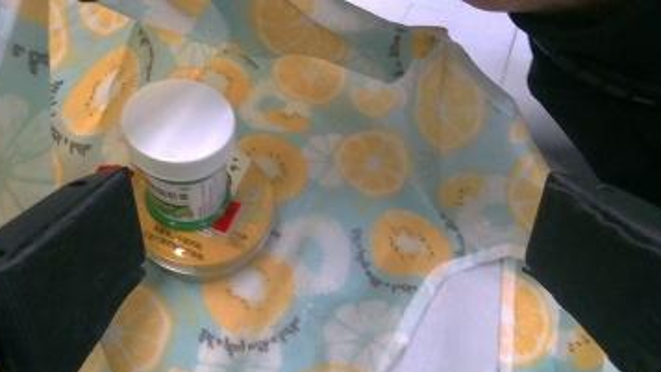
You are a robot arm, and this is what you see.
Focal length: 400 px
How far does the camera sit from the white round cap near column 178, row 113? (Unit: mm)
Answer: 155 millimeters
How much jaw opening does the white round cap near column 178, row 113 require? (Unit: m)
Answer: 0.041 meters
